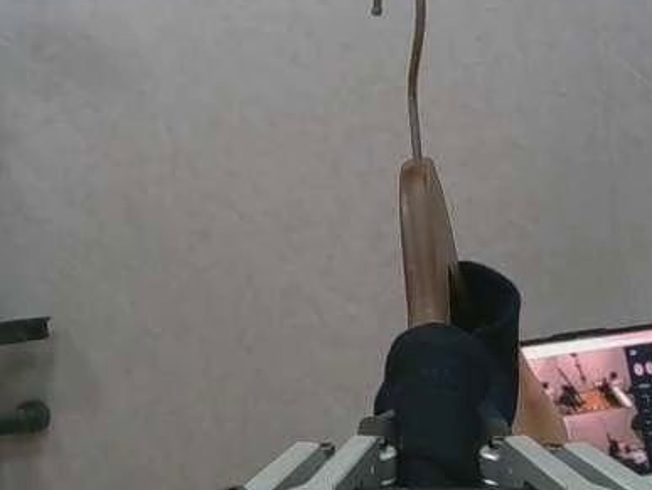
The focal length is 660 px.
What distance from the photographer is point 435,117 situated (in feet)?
3.900

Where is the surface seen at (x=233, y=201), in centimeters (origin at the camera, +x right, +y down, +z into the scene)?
(-16.4, -7.8, 122.5)

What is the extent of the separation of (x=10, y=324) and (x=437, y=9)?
0.894 meters

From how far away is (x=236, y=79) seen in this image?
4.042ft

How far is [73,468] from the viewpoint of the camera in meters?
1.242

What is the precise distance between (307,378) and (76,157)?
0.582 m

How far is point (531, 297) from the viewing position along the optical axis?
115.1cm

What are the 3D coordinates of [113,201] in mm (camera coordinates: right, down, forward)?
(-382, -78, 1250)

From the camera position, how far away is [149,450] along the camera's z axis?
1.227 m

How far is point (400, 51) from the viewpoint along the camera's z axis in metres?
1.184

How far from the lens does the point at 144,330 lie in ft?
4.055

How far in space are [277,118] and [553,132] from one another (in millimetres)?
499

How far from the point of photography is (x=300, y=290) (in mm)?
1206

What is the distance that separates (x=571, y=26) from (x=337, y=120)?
1.494ft

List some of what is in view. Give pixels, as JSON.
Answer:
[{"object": "wooden hanger", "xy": [428, 231]}]
